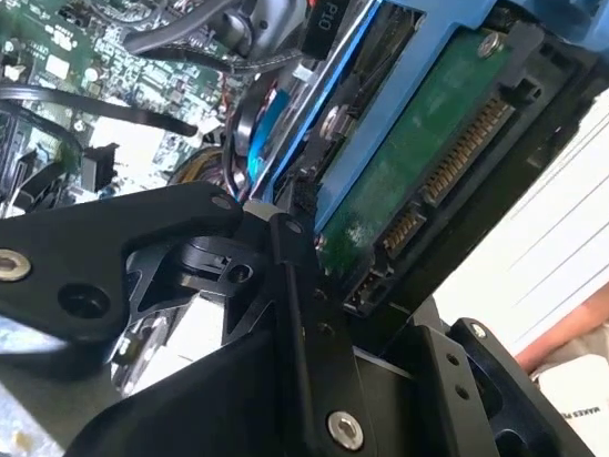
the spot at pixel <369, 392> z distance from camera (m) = 0.083
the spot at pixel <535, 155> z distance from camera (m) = 0.085
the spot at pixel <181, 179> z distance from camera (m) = 0.275
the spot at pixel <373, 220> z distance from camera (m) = 0.111
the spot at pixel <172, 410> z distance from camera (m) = 0.061
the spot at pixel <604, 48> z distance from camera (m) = 0.075
